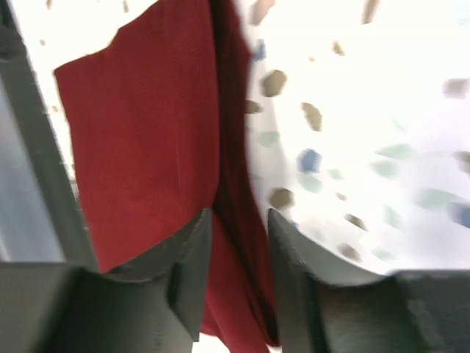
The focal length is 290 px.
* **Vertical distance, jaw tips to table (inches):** 1.8
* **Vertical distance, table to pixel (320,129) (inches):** 0.0
